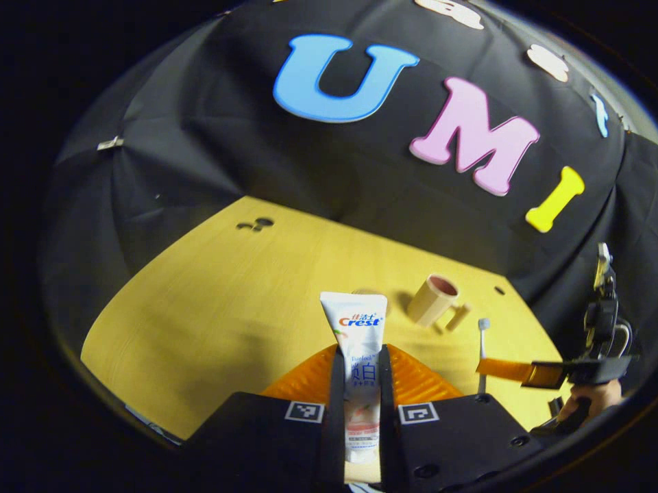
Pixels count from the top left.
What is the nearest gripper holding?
It is holding a white tube of Crest toothpaste.

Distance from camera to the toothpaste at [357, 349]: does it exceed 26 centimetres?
No

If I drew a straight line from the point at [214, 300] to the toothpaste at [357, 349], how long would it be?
~30.5 centimetres

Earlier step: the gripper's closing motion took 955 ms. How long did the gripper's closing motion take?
The closing motion took 955 ms.

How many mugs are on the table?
Just one.

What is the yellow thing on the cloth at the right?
It is a yellow letter I.

